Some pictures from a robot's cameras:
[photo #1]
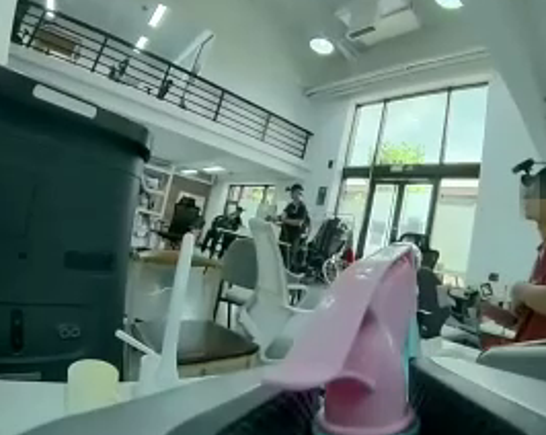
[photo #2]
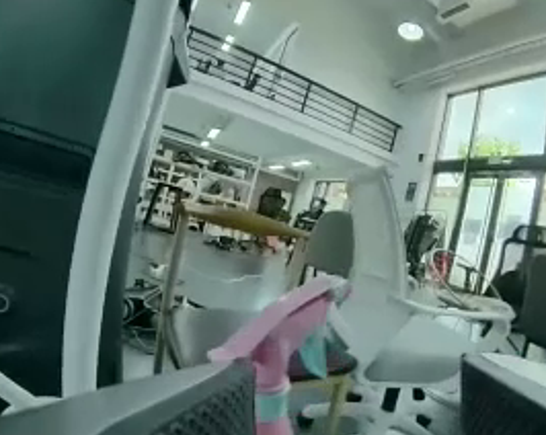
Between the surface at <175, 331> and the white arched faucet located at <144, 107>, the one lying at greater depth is the surface at <175, 331>.
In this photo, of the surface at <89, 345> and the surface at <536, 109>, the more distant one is the surface at <536, 109>.
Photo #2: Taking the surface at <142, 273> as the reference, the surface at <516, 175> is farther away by 1.60 m.
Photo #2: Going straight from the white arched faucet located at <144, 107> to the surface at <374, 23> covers 7.25 m.
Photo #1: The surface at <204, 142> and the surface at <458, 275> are 5.34 m apart.
